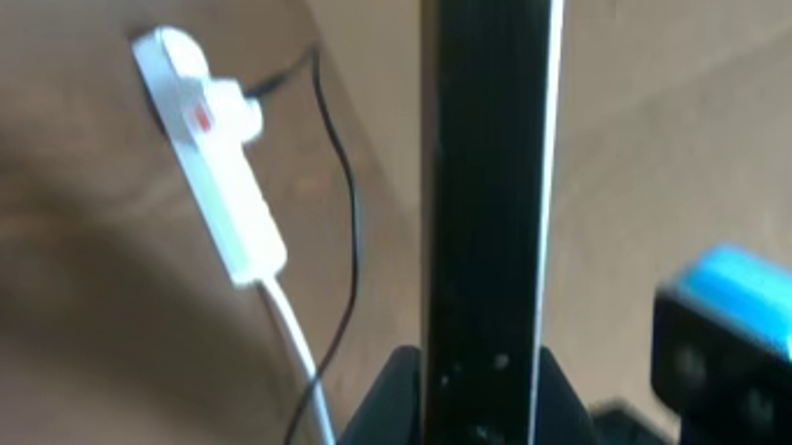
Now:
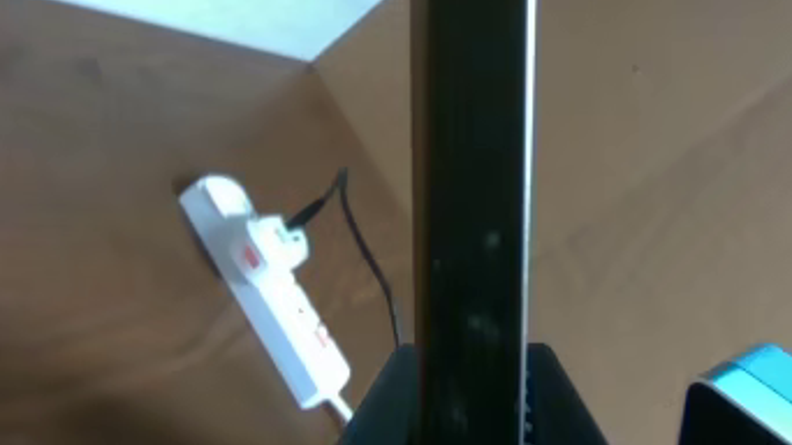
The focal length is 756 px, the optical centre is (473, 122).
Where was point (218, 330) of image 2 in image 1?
[158, 187]
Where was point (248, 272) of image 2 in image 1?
[197, 134]
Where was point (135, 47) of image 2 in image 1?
out of view
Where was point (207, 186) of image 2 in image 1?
[163, 39]
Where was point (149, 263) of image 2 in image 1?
[93, 106]
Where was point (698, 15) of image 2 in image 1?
out of view
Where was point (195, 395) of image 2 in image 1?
[127, 248]
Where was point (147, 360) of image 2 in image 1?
[81, 204]
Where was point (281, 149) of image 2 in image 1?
[241, 21]
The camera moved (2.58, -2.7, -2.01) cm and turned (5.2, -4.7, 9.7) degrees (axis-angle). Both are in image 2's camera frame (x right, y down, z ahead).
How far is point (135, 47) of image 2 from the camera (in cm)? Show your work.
In image 1: out of view, so can't triangulate
Estimated depth: about 72.4 cm
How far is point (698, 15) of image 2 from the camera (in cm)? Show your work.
In image 1: out of view, so can't triangulate
Estimated depth: about 94.6 cm
